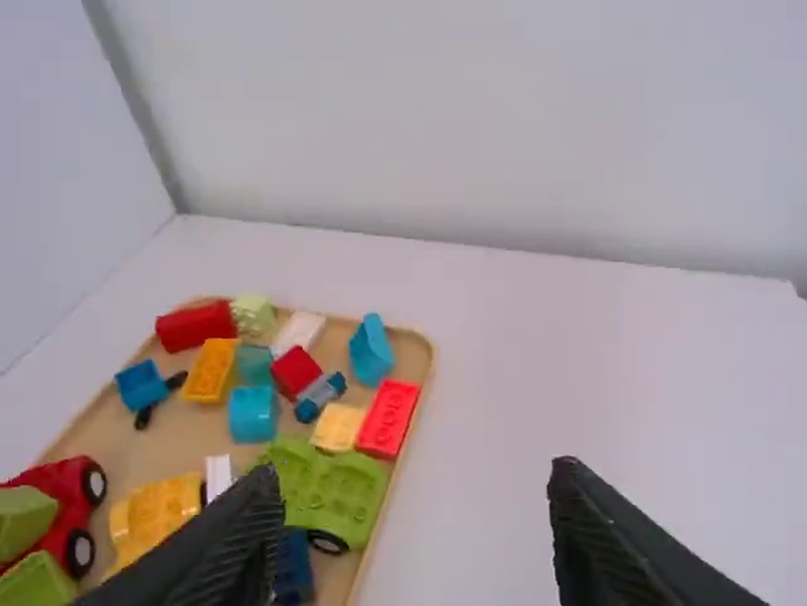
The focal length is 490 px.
For a robot that picked up the tan tray @ (x=172, y=441), which way would it carry it to reach the pale yellow block @ (x=338, y=427), left or right in the frame?
=> right
Is the white block @ (x=216, y=474) within 600 mm of the gripper's fingertips, taking the shortest straight path? Answer yes or no.
=> yes
The flat red block @ (x=387, y=417) doesn't move. Which way, right or left, does the yellow-orange block @ (x=159, y=510) need to travel in the image to reach it?
=> right
Would the fingertips move past the pale yellow block @ (x=338, y=427) with the gripper advancing 400 mm? Answer yes or no.
=> yes
The flat red block @ (x=387, y=417) remains still. In the picture, must the yellow-orange block @ (x=159, y=510) travel down or up to get to it?
=> up
